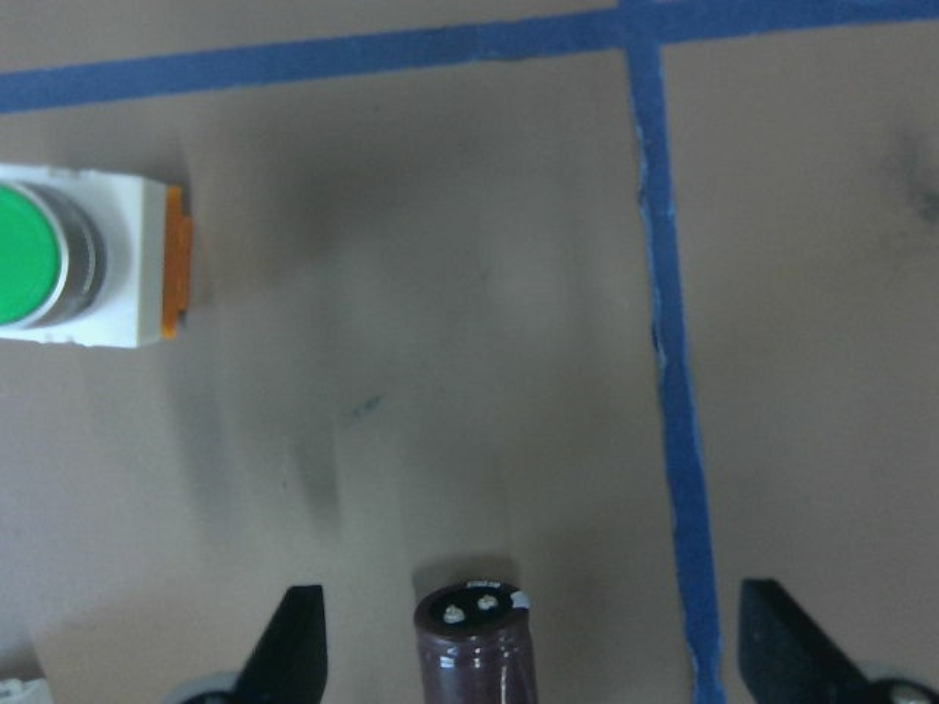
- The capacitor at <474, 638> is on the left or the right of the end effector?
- Left.
